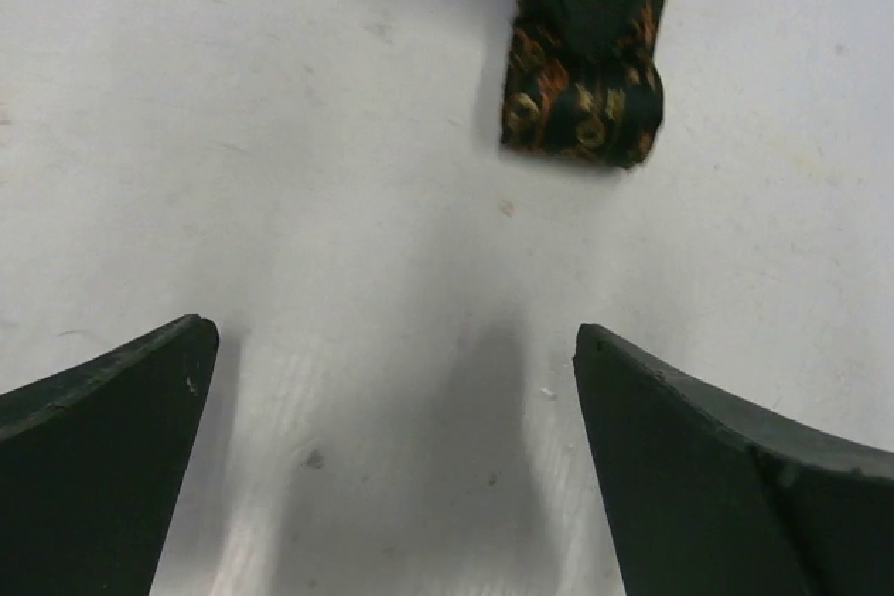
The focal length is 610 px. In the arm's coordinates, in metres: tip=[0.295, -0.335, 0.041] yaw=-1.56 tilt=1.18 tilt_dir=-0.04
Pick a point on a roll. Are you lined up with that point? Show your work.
Roll: at (582, 98)
Spot straight below the gripper: (384, 350)
Error right in the image ≈ 0.053 m
Error up in the image ≈ 0.068 m
Image right, in the arm's axes = (cos(yaw), sin(yaw)) = (cos(-1.56), sin(-1.56)) = (0.011, -1.000)
Image up, in the arm's axes = (-sin(yaw), cos(yaw)) = (1.000, 0.011)
Move = error right × image right + error up × image up = 0.053 × (0.011, -1.000) + 0.068 × (1.000, 0.011) = (0.069, -0.052) m
New position = tip + move = (0.295, -0.335) + (0.069, -0.052) = (0.364, -0.387) m
Distance to move = √(0.069² + (-0.052)²) = 0.086 m
Lined up (within 0.02 m)? 0.086 ≥ 0.02, so no
